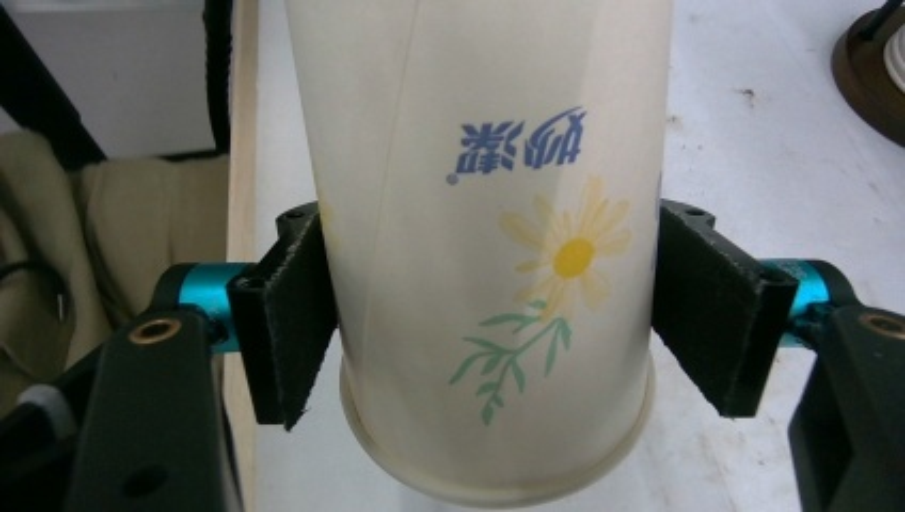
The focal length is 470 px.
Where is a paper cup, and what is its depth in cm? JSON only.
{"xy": [485, 103], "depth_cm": 6.3}
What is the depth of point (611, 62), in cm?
6.4
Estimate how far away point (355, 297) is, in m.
0.083
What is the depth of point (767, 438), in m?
0.172
